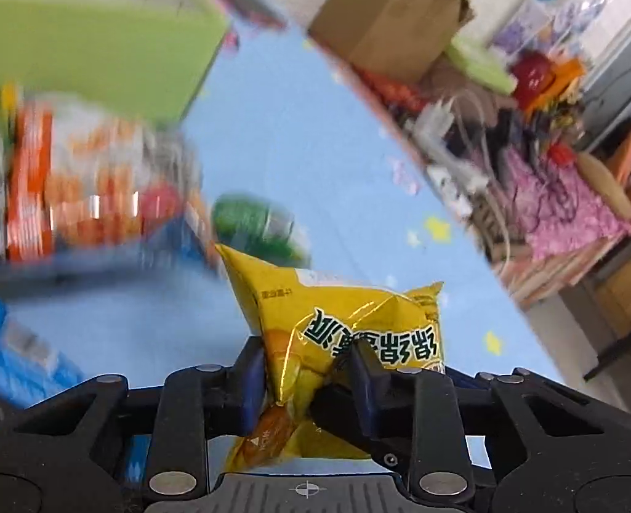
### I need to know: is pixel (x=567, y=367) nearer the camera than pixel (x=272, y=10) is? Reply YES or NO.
NO

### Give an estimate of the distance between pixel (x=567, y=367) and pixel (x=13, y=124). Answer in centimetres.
234.8 cm

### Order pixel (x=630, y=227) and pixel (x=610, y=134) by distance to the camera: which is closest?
Pixel (x=630, y=227)

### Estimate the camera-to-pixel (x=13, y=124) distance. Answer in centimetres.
17.5 cm

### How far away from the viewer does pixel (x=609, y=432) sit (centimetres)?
6.7 cm

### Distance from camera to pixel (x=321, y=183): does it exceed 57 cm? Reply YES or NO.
NO

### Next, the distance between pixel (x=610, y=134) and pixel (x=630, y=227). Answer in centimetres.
107.0 cm

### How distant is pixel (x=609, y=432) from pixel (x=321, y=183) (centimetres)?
34.6 cm

